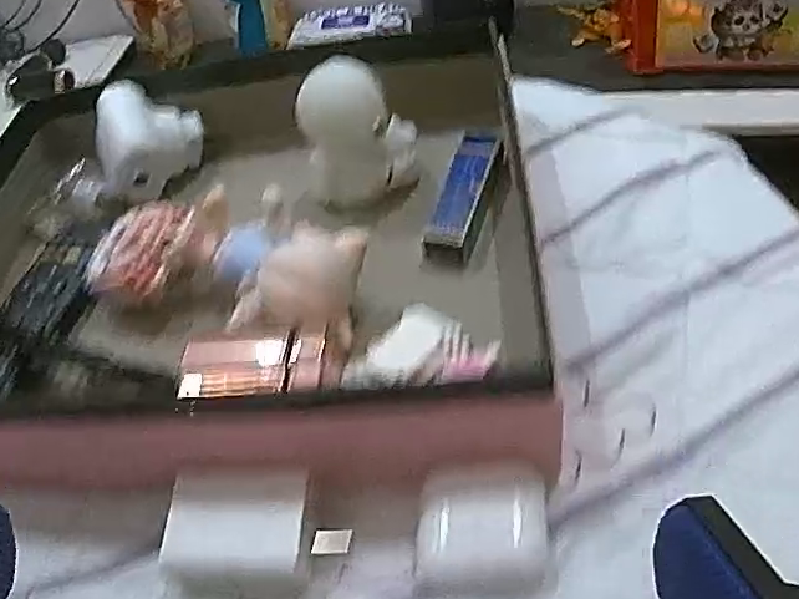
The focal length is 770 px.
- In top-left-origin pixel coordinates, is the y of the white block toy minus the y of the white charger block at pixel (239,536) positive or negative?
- negative
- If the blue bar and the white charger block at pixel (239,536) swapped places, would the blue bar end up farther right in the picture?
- no
